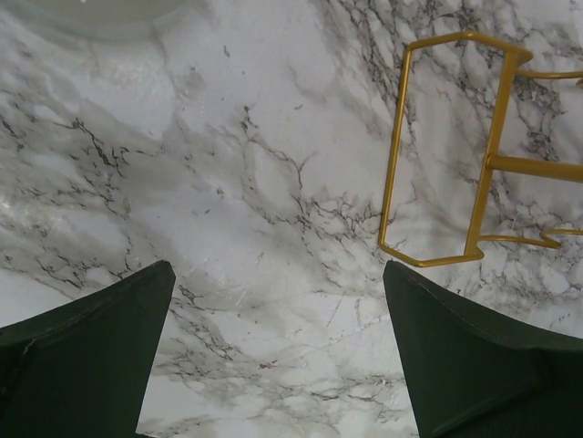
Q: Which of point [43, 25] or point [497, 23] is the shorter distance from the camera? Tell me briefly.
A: point [43, 25]
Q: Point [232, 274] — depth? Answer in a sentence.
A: The camera is 24.2 centimeters from point [232, 274].
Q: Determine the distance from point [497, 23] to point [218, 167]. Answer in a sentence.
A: The distance is about 25.9 centimeters.
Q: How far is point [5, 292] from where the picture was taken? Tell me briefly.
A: Depth: 18.9 centimeters.
